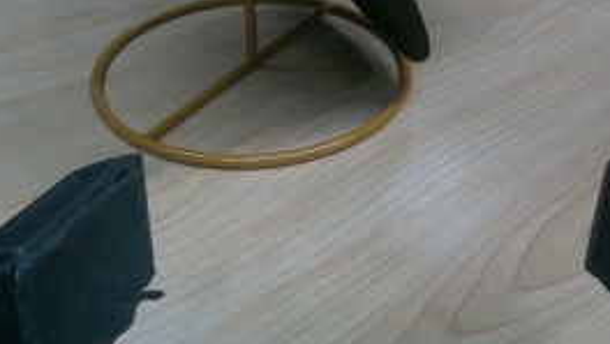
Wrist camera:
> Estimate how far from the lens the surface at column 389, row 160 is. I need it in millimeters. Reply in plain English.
The distance from the camera to the surface at column 389, row 160 is 206 mm.
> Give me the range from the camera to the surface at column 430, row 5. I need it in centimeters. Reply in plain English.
The range from the camera to the surface at column 430, row 5 is 31 cm.
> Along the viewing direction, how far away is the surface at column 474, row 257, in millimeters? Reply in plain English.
The surface at column 474, row 257 lies at roughly 169 mm from the camera.
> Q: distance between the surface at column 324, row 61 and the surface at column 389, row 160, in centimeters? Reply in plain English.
Measured in 3D, the distance from the surface at column 324, row 61 to the surface at column 389, row 160 is 8 cm.
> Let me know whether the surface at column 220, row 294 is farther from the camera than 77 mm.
yes
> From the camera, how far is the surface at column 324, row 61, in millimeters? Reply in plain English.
The surface at column 324, row 61 sits 264 mm from the camera.
